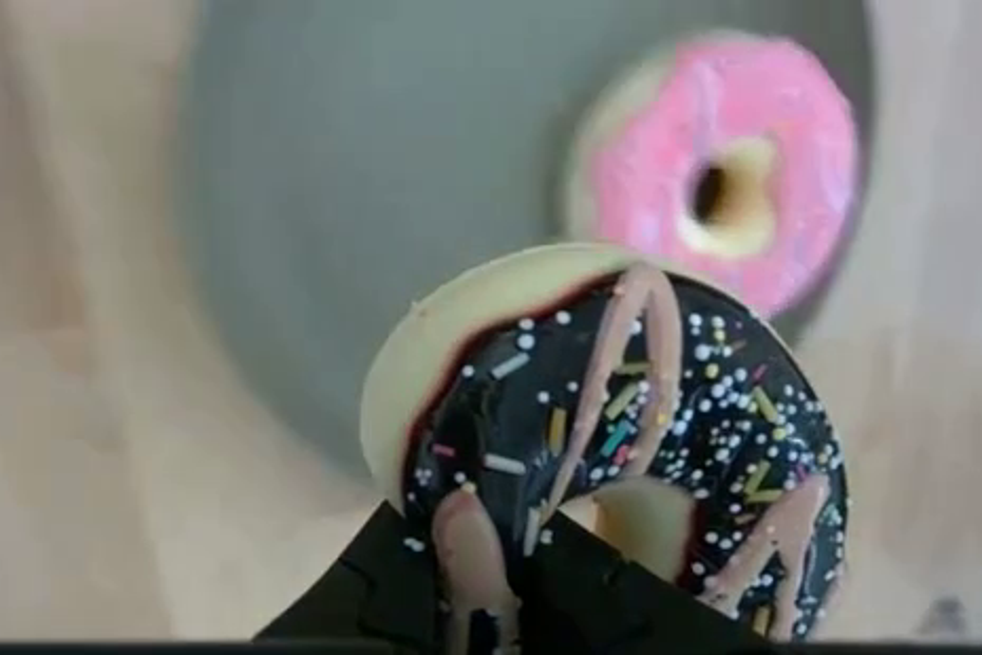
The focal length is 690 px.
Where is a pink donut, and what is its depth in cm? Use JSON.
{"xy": [714, 167], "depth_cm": 19.2}
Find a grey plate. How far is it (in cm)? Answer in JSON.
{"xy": [381, 115], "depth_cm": 18.5}
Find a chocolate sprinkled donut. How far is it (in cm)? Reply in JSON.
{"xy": [638, 381], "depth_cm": 8.6}
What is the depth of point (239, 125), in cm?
17.3
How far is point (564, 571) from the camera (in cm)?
7.0
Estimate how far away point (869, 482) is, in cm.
29.1
